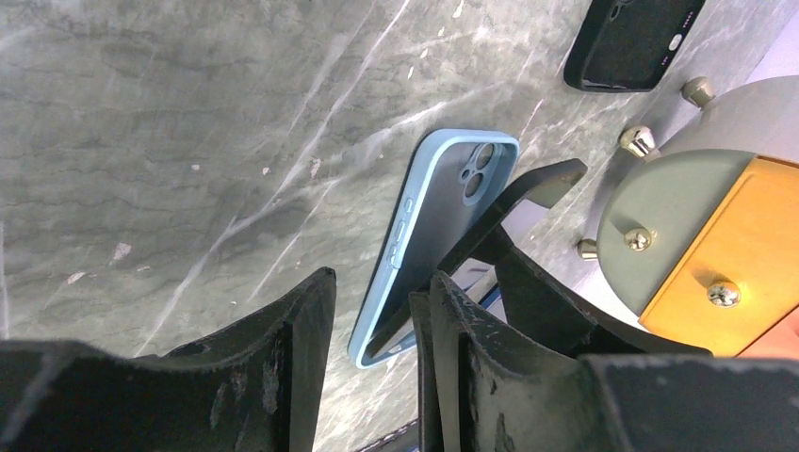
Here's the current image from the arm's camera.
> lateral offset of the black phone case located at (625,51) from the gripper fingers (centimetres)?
Roughly 15.4 cm right for the black phone case located at (625,51).
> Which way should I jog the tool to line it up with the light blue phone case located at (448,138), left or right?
For the light blue phone case located at (448,138), it's right.
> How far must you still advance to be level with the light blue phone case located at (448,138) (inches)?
2.7 in along the approach axis.
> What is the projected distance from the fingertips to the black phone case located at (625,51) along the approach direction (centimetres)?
17.9 cm from the fingertips.
